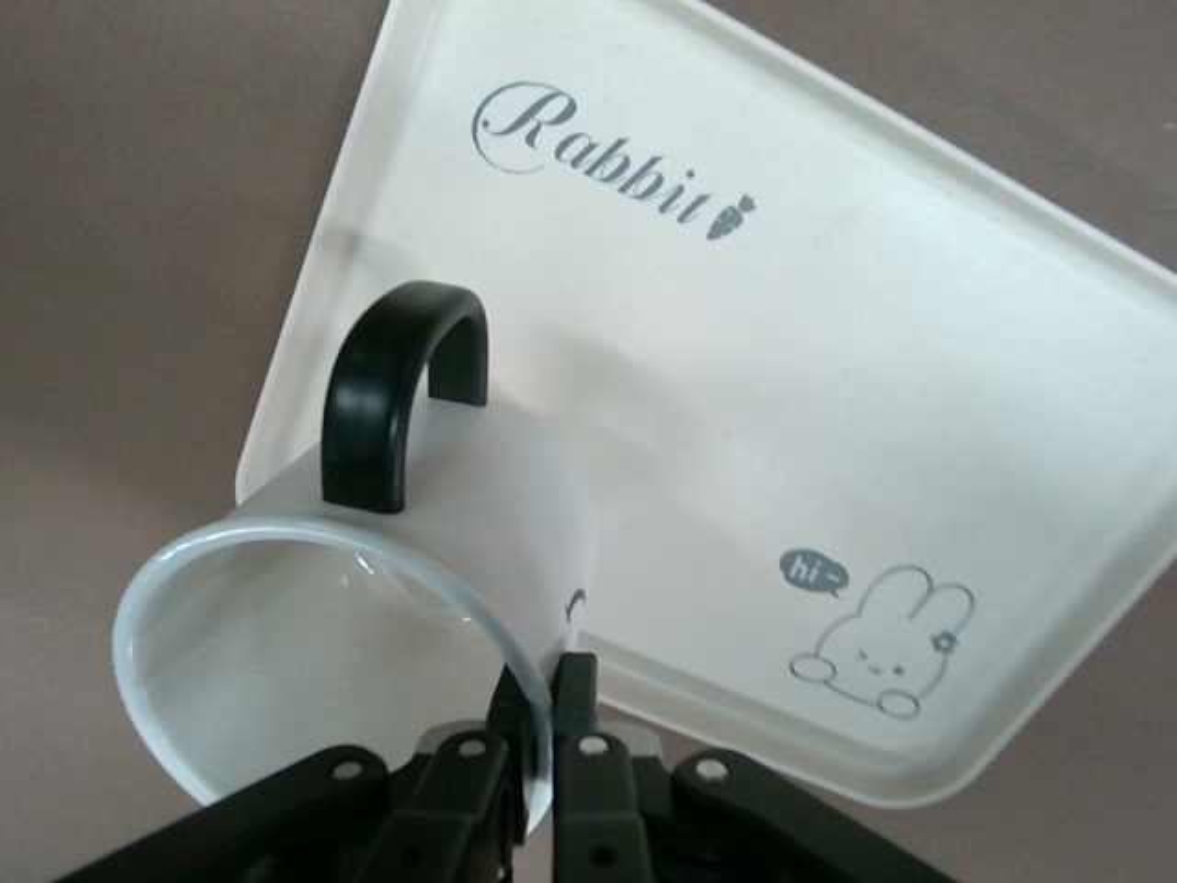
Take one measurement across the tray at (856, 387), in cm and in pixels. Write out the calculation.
Physical size: about 30.9 cm
Edges: (336, 176), (1124, 610)
Apparent size = sqrt((1124 - 336)^2 + (610 - 176)^2) = 900 px
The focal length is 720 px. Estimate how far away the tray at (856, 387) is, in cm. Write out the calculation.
Depth = focal length * physical size / apparent size = 720 * 30.9 / 900 = 24.7 cm
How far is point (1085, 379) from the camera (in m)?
0.233
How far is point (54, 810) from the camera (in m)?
0.311
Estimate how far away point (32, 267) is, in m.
0.228
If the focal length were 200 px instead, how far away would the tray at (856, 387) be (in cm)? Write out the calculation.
Depth = focal length * physical size / apparent size = 200 * 30.9 / 900 = 6.9 cm
